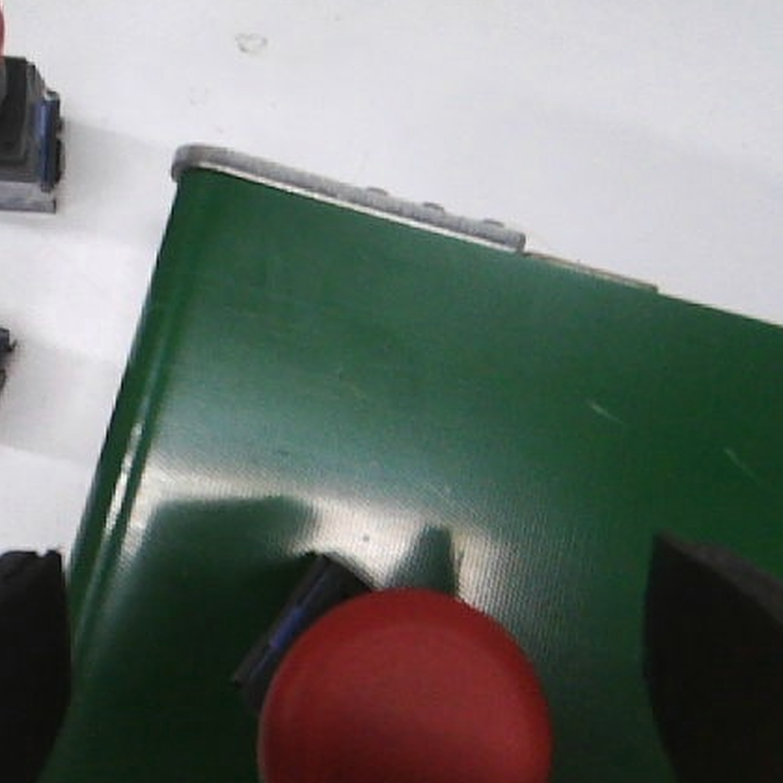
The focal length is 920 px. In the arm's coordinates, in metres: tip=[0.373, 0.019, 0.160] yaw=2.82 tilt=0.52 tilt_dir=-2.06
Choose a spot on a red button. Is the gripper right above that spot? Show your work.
Red button: pixel (405, 731)
Where the gripper would land: (347, 655)
Gap right in the image ≈ 0.007 m
Gap up in the image ≈ -0.009 m
Image right, in the arm's axes = (cos(yaw), sin(yaw)) = (cos(2.82), sin(2.82)) = (-0.949, 0.316)
Image up, in the arm's axes = (-sin(yaw), cos(yaw)) = (-0.316, -0.949)
Move = gap right * image right + gap up * image up = 0.007 * (-0.949, 0.316) + (-0.009) * (-0.316, -0.949) = (-0.004, 0.011) m
Goal = tip + move = (0.373, 0.019) + (-0.004, 0.011) = (0.369, 0.030) m
Distance to move = sqrt((-0.004)^2 + 0.011^2) = 0.012 m
Lined up (within 0.02 m)? 0.012 < 0.02, so yes
